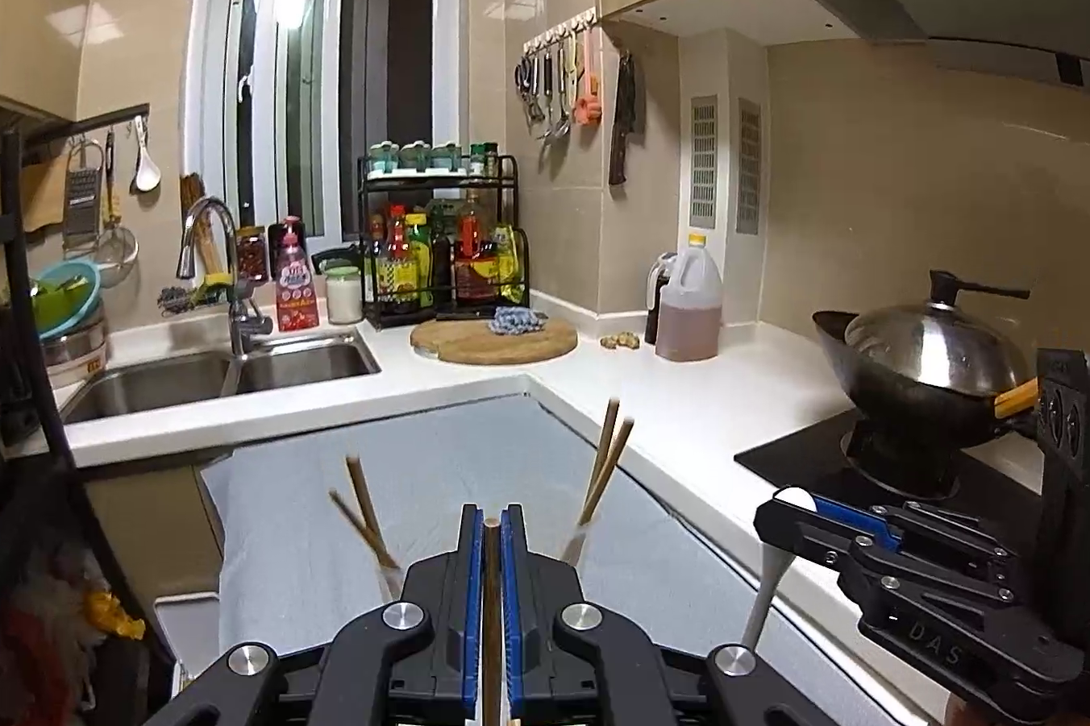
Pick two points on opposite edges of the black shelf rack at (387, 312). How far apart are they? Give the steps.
Real span ≈ 42.5 cm
Edge pixels: (357, 244), (522, 232)
Apparent span = √((522 - 357)² + (244 - 232)²) = 165 px
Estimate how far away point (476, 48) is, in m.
1.146
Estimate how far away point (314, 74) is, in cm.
109.1
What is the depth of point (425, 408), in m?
0.815
